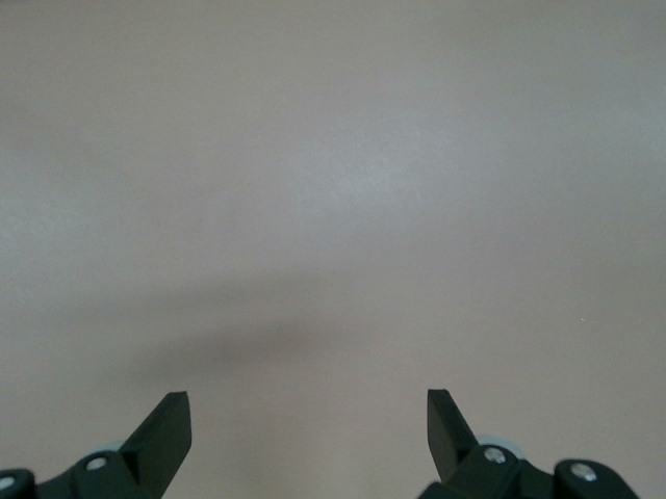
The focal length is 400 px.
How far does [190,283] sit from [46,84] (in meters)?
0.356

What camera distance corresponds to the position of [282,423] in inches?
25.05

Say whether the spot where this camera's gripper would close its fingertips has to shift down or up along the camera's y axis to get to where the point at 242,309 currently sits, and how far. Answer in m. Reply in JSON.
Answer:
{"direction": "down", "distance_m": 0.030}

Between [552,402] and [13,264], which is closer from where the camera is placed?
[13,264]

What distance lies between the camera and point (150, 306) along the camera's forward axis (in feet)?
2.015

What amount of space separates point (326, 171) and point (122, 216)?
31.4 centimetres

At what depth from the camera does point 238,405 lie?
0.631m

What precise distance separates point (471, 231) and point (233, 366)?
0.426 meters

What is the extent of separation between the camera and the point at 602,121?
61.7 cm

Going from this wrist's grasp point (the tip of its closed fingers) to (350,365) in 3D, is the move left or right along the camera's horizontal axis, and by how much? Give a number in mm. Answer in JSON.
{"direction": "right", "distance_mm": 34}

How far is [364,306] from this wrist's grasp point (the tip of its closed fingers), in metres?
0.467

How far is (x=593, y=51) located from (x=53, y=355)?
94.8cm

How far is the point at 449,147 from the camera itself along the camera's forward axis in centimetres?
61.2

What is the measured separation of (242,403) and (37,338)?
32.8 centimetres

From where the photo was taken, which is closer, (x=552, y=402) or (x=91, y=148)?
(x=91, y=148)

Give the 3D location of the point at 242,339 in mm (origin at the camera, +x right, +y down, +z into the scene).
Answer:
(-144, 137, 624)

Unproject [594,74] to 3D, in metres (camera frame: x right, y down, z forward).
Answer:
(0.397, -0.271, 0.610)

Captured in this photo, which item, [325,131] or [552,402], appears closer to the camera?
[325,131]

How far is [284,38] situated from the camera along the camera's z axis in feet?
1.935

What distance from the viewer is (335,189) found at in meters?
0.611

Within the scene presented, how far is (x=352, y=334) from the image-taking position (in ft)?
2.064

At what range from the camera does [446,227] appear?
62.2 centimetres

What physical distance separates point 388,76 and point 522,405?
56.3 centimetres

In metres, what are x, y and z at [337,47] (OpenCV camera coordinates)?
(0.003, -0.302, 0.594)

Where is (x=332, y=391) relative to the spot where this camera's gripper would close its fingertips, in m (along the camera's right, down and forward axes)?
(0.006, 0.162, 0.472)
